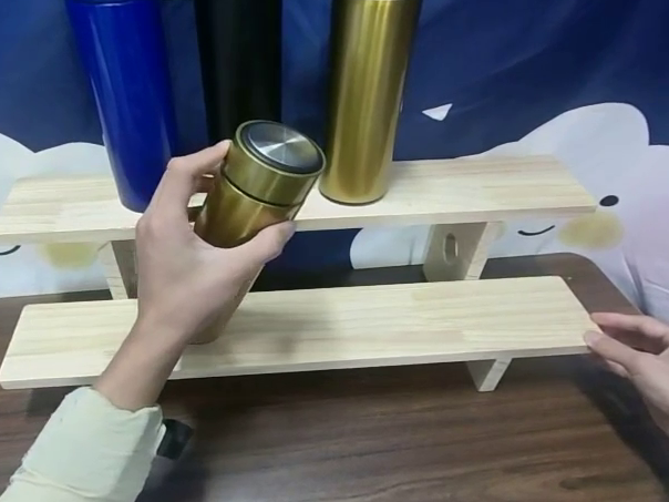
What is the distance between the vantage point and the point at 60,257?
1.948ft

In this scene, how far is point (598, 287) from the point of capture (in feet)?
2.25

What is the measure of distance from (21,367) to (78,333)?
2.41 inches

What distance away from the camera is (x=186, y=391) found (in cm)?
51.4

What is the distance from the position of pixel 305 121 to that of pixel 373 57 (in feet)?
0.33

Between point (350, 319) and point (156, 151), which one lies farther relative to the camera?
point (350, 319)

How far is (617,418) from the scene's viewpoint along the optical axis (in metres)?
0.54

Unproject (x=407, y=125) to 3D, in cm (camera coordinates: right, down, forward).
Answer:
(7.0, -13.6, 53.4)

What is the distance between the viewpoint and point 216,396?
1.683ft

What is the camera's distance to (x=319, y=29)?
18.23 inches

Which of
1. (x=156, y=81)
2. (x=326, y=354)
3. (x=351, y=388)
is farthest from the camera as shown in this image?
(x=351, y=388)

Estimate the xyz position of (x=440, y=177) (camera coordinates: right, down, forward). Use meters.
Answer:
(0.105, -0.082, 0.550)

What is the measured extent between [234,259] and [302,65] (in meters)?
0.24

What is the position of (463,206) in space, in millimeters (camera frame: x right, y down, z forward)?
(119, -46, 512)

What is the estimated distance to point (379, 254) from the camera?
0.69 metres

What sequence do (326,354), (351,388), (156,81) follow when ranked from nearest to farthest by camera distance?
(156,81)
(326,354)
(351,388)

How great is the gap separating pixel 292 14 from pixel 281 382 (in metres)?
0.38

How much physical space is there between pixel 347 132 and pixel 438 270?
0.857 feet

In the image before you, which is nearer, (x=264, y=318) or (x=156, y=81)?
(x=156, y=81)

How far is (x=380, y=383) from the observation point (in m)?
0.55

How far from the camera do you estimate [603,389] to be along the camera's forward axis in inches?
22.34

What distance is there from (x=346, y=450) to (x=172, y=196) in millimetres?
314

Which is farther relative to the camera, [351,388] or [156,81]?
[351,388]
